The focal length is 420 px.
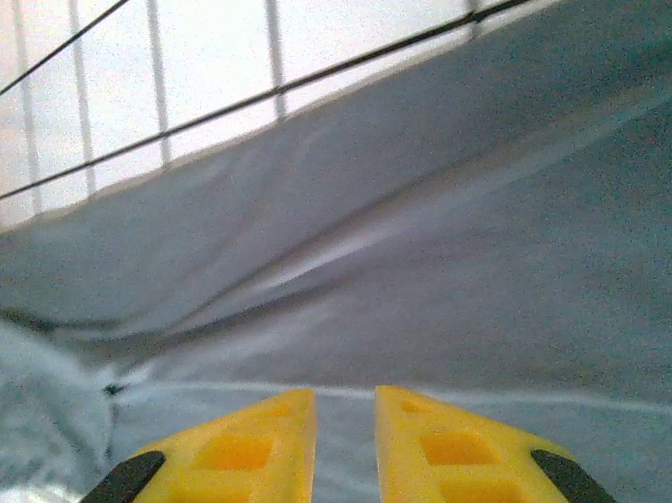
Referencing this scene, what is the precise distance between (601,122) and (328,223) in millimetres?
115

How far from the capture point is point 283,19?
21.0cm

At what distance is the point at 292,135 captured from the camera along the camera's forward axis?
209mm

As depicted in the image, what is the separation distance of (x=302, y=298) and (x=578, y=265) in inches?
4.82

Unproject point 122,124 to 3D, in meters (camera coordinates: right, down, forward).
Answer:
(-0.152, -0.091, 0.296)

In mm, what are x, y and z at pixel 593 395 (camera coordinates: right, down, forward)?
(89, 50, 142)

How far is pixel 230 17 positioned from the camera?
0.230 m

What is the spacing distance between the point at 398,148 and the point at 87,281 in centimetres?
27.6

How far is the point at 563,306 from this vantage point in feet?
0.479

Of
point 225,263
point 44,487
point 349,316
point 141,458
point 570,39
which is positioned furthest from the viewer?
point 44,487

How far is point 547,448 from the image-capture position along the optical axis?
63 millimetres

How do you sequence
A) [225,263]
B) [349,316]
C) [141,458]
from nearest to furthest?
[141,458] → [349,316] → [225,263]

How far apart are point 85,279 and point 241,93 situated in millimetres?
208

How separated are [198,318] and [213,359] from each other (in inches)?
1.04

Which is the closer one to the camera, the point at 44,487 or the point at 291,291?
the point at 291,291

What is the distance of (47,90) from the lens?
1.177 ft

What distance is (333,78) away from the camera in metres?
0.195

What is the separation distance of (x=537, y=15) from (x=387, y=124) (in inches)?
2.58

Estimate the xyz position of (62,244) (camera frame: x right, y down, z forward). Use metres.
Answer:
(-0.221, -0.006, 0.335)

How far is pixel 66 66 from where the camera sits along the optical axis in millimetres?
337

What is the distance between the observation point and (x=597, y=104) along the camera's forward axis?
13.8cm

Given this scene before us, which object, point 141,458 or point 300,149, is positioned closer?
point 141,458

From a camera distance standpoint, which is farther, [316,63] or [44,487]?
[44,487]
